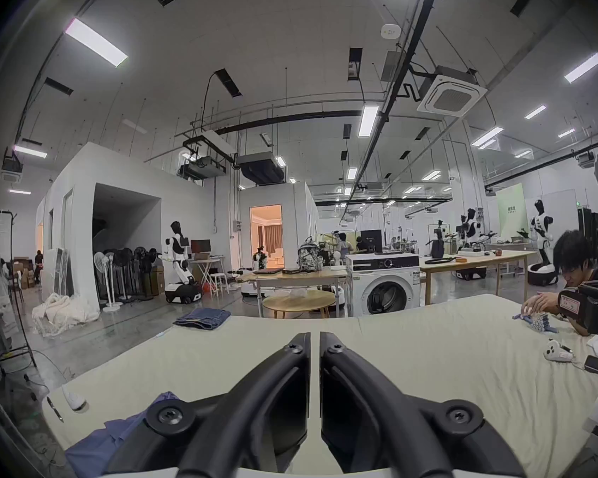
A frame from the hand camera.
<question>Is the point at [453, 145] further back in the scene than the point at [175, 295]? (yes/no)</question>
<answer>yes</answer>
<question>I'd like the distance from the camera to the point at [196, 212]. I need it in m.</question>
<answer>approximately 5.66 meters</answer>
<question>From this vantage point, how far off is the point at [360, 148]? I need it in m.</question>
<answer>approximately 8.09 meters</answer>
